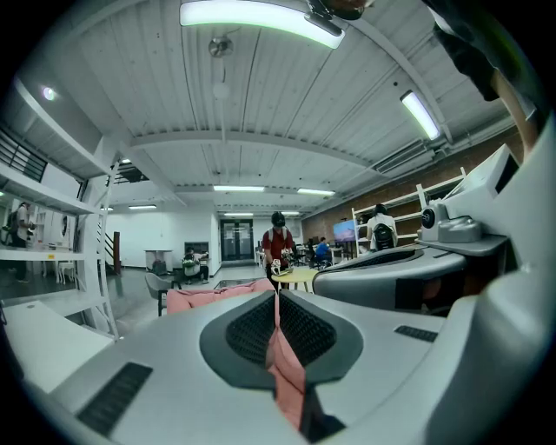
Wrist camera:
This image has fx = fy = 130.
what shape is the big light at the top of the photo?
it's a long, narrow bar with a slight curve to it.
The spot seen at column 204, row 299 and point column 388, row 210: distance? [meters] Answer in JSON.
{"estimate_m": 4.51}
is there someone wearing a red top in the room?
yes, there is
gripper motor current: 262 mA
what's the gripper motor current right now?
the gripper motor current is 262 mA.
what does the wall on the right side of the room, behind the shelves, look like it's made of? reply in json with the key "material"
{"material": "brick"}
